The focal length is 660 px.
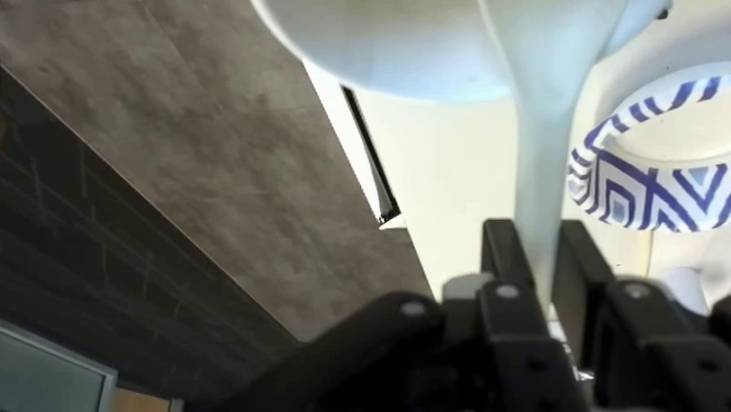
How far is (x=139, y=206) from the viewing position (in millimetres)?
2536

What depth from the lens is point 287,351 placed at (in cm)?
434.0

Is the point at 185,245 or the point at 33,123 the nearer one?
the point at 33,123

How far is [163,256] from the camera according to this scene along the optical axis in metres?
2.97

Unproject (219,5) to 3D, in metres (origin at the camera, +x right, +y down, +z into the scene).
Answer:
(-0.336, -0.463, 1.552)

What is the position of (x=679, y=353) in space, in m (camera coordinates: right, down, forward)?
(0.048, 0.022, 0.098)

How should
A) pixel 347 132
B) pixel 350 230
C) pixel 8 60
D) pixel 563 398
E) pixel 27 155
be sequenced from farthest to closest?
pixel 350 230 > pixel 27 155 > pixel 8 60 > pixel 347 132 > pixel 563 398

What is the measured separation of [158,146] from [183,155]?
0.261 ft

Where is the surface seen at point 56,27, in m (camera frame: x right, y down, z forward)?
(-0.745, -0.433, 1.655)

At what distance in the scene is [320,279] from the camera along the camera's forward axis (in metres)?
3.16

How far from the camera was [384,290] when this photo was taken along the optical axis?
129.56 inches

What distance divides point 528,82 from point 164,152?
2125 millimetres

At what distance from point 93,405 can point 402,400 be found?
520.0cm

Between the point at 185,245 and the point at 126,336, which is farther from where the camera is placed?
the point at 126,336

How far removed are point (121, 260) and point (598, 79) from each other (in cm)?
296.7

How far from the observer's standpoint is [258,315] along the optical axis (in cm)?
370.3

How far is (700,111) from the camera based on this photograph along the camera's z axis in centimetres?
34.9

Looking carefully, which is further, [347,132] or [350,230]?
[350,230]

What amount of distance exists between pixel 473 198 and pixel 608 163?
0.10 metres

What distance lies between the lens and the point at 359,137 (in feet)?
1.60

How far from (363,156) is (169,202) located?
2.10 meters

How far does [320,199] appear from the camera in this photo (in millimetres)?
2423

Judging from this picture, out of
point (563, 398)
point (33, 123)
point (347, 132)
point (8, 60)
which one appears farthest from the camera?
point (33, 123)
